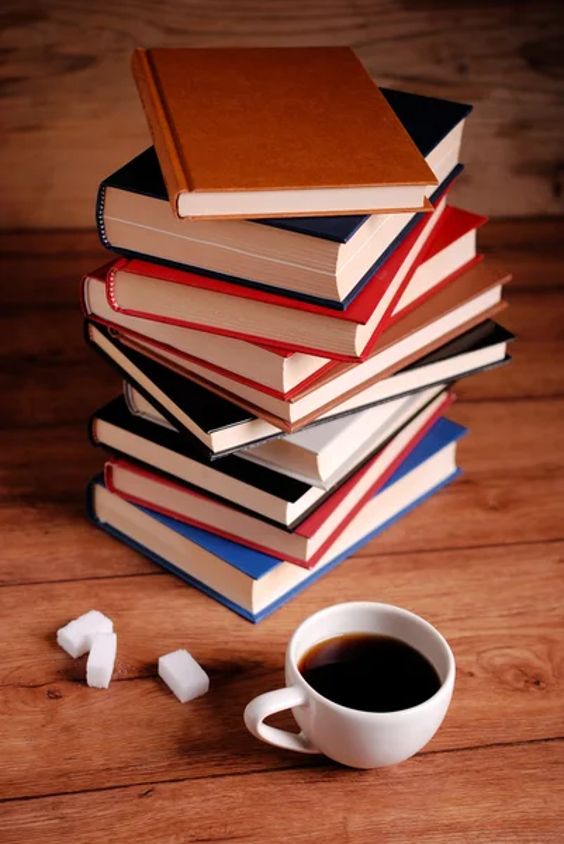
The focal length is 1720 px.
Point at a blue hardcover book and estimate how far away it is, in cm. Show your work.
Position in the image: (256, 568)
Edge pixels: (152, 560), (456, 476)
Apparent size = √((456 − 152)² + (560 − 476)²) = 315 px
Actual size ≈ 18.8 cm
Depth = focal length × actual size / apparent size = 1720 × 18.8 / 315 = 102.7 cm
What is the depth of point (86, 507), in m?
1.061
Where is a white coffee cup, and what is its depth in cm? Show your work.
Position in the image: (343, 720)
Edge pixels: (258, 737), (450, 650)
Apparent size = √((450 − 258)² + (737 − 650)²) = 211 px
Actual size ≈ 10.5 cm
Depth = focal length × actual size / apparent size = 1720 × 10.5 / 211 = 85.6 cm
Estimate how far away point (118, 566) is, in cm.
102.0
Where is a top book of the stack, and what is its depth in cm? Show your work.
Position in the image: (276, 134)
Edge pixels: (144, 103), (431, 170)
Apparent size = √((431 − 144)² + (170 − 103)²) = 295 px
Actual size ≈ 16.3 cm
Depth = focal length × actual size / apparent size = 1720 × 16.3 / 295 = 95.0 cm
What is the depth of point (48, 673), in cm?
93.8
